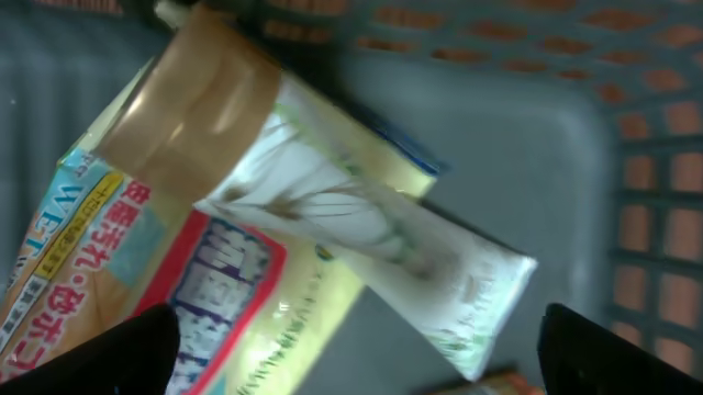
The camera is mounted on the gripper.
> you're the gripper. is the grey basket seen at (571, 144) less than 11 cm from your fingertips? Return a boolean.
false
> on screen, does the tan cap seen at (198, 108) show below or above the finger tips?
In the frame, the tan cap seen at (198, 108) is above the finger tips.
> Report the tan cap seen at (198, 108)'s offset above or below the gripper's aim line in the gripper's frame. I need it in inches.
It's 2.1 in up in the gripper's frame.
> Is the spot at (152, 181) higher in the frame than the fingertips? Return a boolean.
True.
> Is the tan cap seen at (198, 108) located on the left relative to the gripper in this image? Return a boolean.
true
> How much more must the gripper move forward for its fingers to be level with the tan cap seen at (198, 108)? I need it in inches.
Roughly 1.0 in ahead of the tips.
